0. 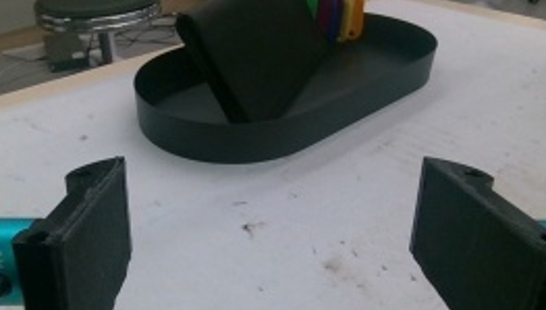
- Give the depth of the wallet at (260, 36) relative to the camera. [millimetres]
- 354 millimeters.
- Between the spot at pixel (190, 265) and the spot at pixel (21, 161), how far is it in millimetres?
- 160 millimeters.
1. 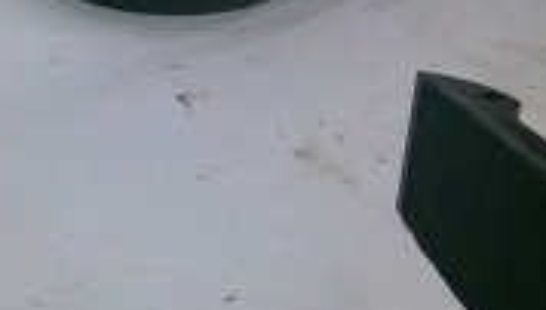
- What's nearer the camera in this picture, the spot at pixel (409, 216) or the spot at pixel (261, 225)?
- The spot at pixel (409, 216).
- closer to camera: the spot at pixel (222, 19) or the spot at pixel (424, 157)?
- The spot at pixel (424, 157).
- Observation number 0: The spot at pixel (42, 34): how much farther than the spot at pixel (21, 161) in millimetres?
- 1916 millimeters.
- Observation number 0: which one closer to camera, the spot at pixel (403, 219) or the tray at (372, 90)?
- The spot at pixel (403, 219).
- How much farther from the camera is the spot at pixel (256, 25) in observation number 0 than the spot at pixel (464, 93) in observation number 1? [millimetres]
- 247 millimeters.
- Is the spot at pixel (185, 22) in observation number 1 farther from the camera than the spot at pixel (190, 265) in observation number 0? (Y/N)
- Y.
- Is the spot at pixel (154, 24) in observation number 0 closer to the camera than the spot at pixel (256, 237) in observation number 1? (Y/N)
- N.
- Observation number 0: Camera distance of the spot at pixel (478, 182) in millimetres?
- 96 millimeters.
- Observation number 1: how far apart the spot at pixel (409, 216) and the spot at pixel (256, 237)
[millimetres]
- 86 millimeters.
